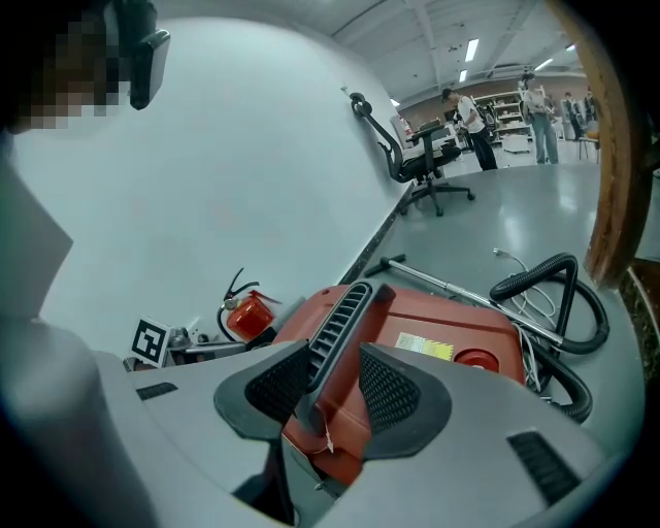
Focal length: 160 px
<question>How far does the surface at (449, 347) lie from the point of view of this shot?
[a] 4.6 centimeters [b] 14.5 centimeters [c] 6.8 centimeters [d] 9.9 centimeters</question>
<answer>d</answer>
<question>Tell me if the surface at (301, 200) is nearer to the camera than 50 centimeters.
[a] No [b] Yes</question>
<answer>a</answer>
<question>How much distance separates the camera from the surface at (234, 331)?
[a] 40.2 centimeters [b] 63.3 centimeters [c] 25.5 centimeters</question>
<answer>a</answer>
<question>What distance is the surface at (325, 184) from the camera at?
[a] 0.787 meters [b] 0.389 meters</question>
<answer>a</answer>
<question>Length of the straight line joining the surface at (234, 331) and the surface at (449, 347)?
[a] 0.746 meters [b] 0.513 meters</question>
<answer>b</answer>
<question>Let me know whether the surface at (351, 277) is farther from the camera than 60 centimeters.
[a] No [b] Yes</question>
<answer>b</answer>
